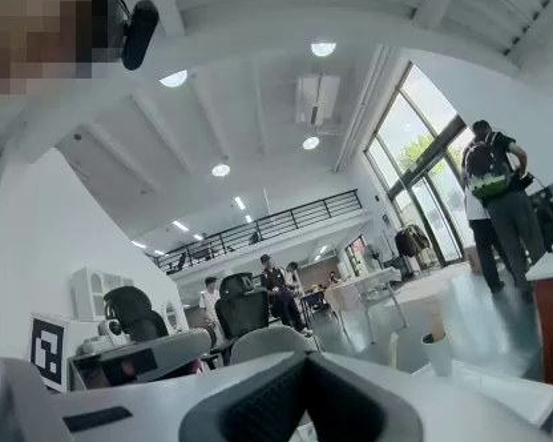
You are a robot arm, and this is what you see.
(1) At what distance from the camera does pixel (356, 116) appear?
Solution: roughly 516cm
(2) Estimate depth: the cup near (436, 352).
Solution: roughly 36cm
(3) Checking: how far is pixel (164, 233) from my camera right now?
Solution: roughly 794cm
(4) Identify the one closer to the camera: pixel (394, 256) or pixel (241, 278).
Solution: pixel (241, 278)
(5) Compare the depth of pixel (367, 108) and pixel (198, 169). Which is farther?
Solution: pixel (198, 169)
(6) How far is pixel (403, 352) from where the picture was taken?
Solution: roughly 130cm
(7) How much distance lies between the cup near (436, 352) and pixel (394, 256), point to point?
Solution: roughly 600cm
